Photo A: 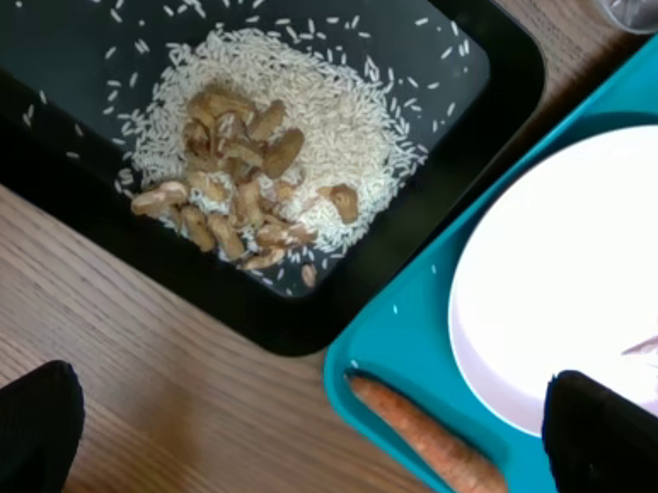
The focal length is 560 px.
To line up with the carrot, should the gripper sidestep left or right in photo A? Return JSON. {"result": "right"}
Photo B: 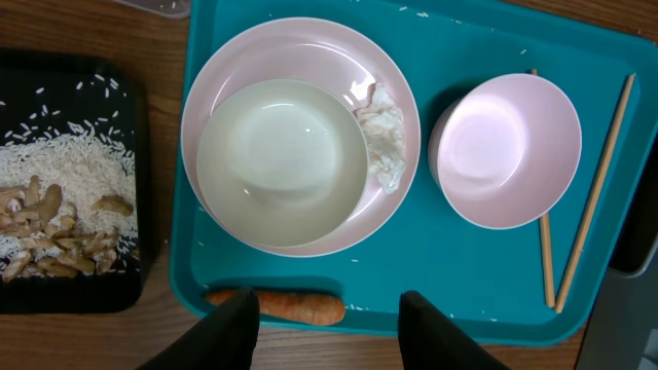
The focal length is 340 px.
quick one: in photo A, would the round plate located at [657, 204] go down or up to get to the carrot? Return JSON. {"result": "down"}
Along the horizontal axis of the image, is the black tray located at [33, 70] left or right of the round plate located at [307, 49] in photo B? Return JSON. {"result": "left"}
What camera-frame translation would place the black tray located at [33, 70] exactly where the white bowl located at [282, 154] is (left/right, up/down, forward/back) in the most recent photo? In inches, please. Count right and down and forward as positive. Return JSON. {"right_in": 7.1, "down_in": 2.4, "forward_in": 1.2}
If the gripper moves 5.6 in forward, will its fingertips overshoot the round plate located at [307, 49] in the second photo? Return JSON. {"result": false}
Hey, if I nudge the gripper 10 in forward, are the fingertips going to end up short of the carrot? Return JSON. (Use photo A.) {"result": false}
